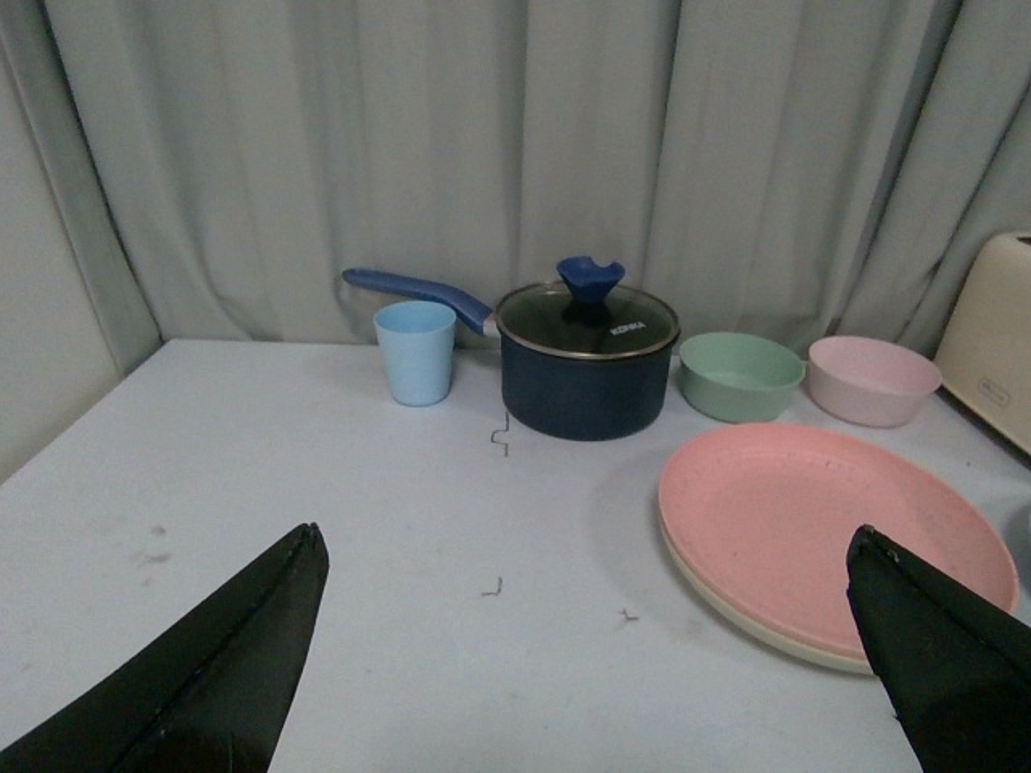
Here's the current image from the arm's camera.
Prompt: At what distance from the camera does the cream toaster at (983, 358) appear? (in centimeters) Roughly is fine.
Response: 61 centimeters.

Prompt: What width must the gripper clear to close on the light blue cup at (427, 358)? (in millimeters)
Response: 64 millimeters.

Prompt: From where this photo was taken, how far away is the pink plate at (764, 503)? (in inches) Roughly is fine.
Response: 19 inches.

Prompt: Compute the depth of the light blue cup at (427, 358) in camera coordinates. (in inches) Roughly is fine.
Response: 24 inches.

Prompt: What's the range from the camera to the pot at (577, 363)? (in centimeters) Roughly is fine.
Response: 53 centimeters.

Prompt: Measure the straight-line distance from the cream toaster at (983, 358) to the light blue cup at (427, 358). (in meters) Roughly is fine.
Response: 0.53 meters.

